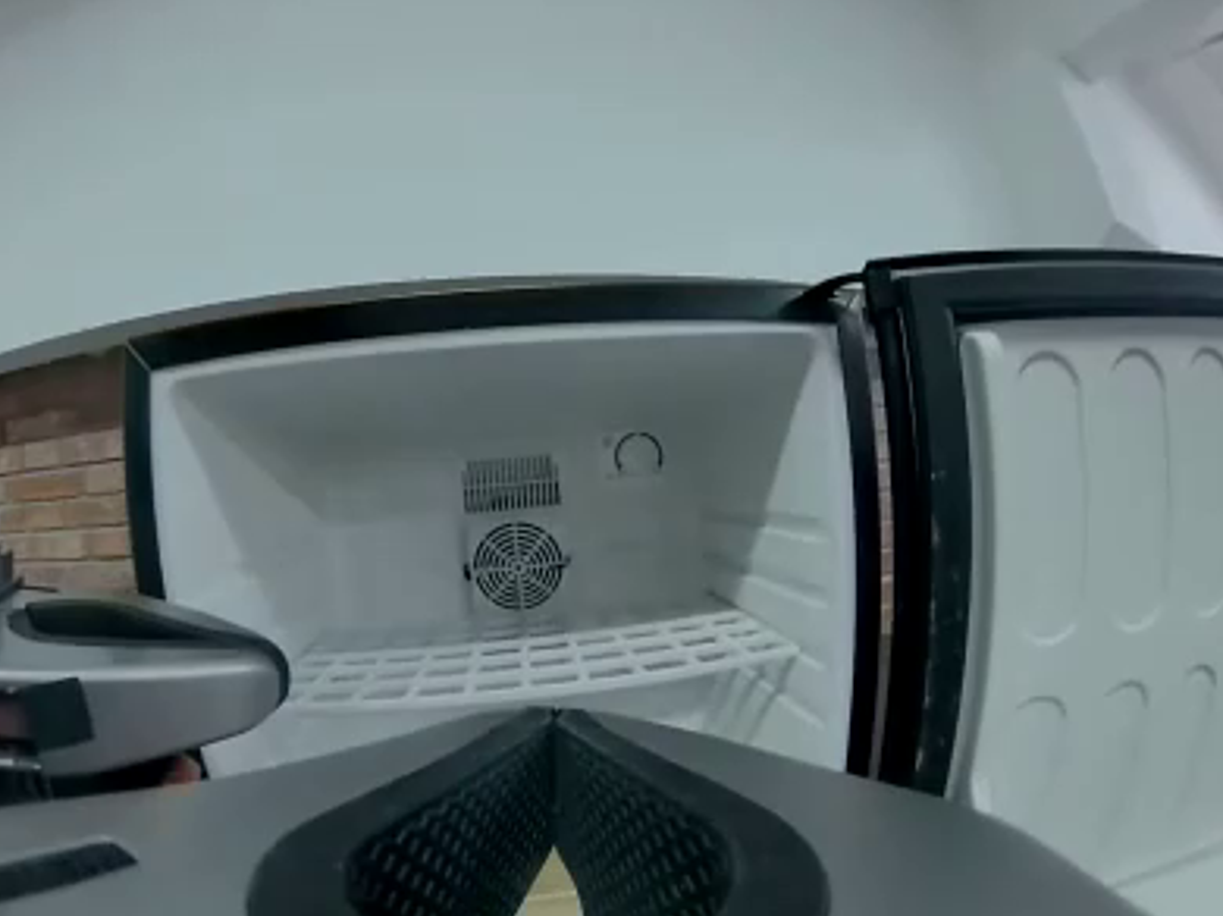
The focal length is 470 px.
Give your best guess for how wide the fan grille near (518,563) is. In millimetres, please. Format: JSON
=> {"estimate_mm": 82}
